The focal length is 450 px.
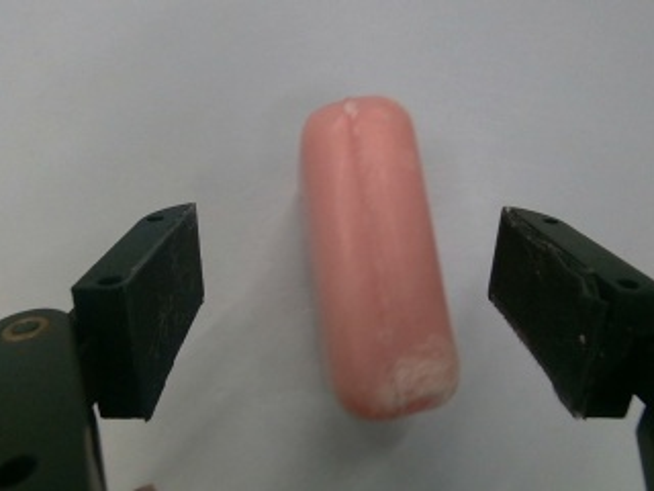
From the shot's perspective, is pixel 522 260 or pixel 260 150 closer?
pixel 522 260

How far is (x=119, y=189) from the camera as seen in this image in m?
0.16

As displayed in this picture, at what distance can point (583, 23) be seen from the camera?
181mm

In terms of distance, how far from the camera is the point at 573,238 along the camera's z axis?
0.09 meters

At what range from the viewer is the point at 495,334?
15.4 cm

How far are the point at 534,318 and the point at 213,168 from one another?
4.57 inches

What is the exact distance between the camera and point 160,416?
0.14 meters

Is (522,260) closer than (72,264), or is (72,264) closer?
(522,260)

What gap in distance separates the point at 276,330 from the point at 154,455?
55 millimetres

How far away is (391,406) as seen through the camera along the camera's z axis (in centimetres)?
9.7

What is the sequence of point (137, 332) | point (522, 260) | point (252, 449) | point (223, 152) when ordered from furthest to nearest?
1. point (223, 152)
2. point (252, 449)
3. point (522, 260)
4. point (137, 332)

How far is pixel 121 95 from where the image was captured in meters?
0.16

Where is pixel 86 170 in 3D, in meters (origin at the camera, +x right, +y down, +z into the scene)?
(-0.086, -0.027, 0.157)

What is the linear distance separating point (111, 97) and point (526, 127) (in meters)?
0.16

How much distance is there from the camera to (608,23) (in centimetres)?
18.2

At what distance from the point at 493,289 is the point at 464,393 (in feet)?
0.17

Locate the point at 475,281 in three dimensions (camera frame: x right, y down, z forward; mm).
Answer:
(52, 13, 158)

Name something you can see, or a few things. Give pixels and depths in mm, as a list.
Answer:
- pink sausage (377, 254): 101 mm
